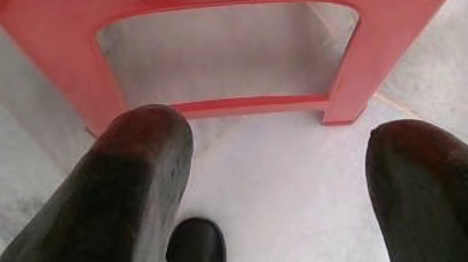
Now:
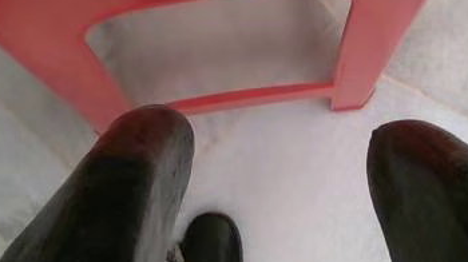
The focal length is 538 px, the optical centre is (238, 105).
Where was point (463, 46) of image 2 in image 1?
[453, 69]
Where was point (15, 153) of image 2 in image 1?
[3, 146]
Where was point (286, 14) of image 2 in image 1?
[284, 26]
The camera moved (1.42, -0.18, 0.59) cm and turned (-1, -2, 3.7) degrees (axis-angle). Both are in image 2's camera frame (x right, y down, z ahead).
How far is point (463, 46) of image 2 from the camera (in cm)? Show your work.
In image 1: (453, 69)
Lens distortion: small
Without the rotation = (453, 69) rotated by (1, 2, -3.7) degrees = (472, 44)
Parallax in x = 472 - 463 = 9 px, too small to triangulate
Depth by eye: about 66.2 cm
